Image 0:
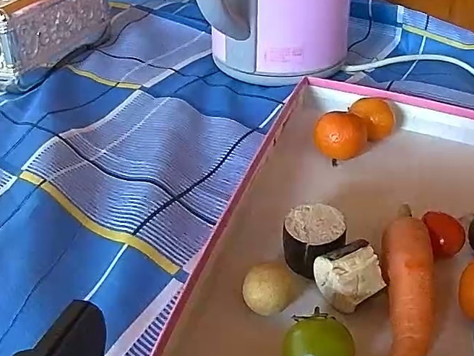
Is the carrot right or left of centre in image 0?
Right.
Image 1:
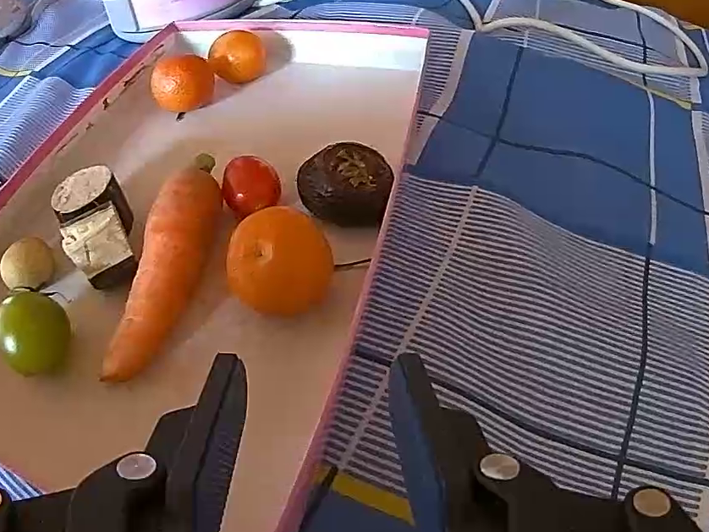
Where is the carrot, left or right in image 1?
Left.
